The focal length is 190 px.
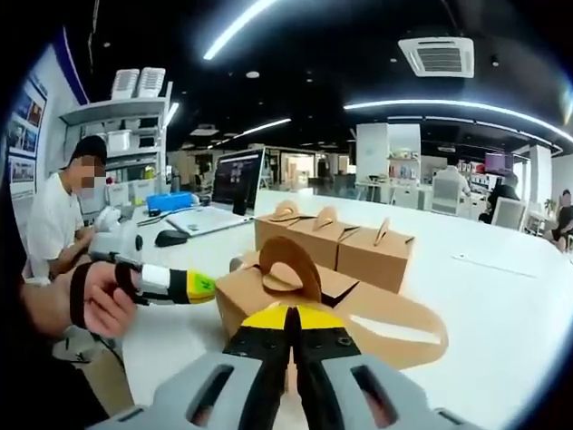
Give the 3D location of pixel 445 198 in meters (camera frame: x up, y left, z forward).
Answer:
(0.234, -2.127, 1.900)

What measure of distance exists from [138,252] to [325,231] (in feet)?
0.898

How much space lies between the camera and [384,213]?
2.515ft

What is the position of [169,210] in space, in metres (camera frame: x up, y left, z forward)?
(0.028, 0.629, 0.886)

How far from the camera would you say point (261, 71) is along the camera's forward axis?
2487 millimetres

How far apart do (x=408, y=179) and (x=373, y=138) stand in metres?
1.837

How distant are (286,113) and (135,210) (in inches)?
174.24

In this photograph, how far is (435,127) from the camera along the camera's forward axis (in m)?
3.547

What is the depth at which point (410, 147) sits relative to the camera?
10.334 feet

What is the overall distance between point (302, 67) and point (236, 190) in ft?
9.218

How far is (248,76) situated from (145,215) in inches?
119.26

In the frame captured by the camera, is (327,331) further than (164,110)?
No

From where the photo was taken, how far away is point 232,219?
642 millimetres

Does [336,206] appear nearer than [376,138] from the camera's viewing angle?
Yes

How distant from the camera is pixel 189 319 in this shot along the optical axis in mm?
199

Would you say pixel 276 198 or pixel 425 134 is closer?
pixel 276 198

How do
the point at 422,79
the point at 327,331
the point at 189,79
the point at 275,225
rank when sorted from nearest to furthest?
the point at 327,331
the point at 275,225
the point at 422,79
the point at 189,79

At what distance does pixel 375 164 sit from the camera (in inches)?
175.29

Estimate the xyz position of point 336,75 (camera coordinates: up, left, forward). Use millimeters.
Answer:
(2330, -819, 2489)

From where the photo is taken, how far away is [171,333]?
169 mm

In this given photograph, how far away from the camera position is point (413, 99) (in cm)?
254.2

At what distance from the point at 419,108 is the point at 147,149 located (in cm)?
498.8

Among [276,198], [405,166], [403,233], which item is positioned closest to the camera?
[403,233]
